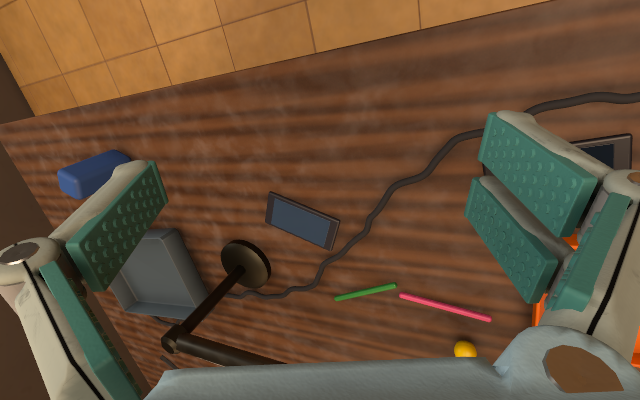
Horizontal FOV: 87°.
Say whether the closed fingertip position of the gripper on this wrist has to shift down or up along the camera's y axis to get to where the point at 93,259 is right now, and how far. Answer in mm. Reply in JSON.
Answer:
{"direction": "down", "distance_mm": 26}

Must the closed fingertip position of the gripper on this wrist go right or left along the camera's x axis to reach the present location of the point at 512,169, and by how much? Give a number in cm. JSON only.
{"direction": "right", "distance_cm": 6.1}

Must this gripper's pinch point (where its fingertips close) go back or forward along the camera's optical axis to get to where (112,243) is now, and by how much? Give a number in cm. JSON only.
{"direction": "back", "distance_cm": 3.1}

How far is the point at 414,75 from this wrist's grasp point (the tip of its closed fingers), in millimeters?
324

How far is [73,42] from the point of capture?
1.618m

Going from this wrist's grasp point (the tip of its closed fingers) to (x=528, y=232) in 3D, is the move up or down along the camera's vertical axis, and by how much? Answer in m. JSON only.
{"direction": "down", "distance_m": 0.020}

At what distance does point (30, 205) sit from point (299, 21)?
6.392 ft

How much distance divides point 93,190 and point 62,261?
0.636 m

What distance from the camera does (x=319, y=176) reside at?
0.518 m

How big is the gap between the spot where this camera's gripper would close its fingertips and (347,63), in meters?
0.338

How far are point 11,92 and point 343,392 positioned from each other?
2.644 meters

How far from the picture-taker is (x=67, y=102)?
72.38 inches

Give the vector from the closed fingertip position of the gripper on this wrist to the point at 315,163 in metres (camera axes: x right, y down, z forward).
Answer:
(-0.006, -0.045, 0.380)

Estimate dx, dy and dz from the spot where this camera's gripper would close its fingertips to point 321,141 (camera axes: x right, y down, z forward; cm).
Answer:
(0.3, -7.5, 35.9)

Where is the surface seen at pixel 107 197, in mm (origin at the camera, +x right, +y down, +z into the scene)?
(-65, -1, 102)

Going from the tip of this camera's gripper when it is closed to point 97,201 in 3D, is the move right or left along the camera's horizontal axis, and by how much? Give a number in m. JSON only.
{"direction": "left", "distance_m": 0.066}

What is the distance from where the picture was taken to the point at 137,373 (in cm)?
258.5

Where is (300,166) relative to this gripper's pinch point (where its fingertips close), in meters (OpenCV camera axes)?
(-0.030, -0.042, 0.393)

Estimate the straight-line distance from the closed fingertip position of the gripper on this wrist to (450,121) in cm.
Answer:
33.1

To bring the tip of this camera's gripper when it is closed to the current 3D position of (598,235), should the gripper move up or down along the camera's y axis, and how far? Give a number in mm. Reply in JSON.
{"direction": "down", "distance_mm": 17}
